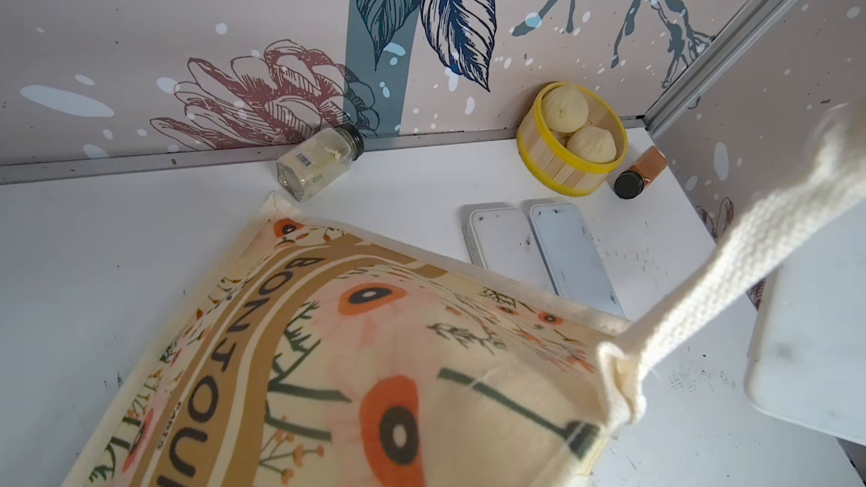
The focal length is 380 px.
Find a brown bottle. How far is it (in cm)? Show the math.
Pixel: (640, 171)
Edge pixels: (617, 195), (662, 155)
Apparent size = √((662 − 617)² + (195 − 155)²) = 60 px
Real size ≈ 10.6 cm
Depth = focal length × real size / apparent size = 380 × 10.6 / 60 = 67.1 cm
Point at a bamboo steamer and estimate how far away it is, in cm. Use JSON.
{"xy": [572, 154], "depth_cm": 55.3}
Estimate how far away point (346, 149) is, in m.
0.465
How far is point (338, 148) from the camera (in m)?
0.459
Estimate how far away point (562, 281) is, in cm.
50.4
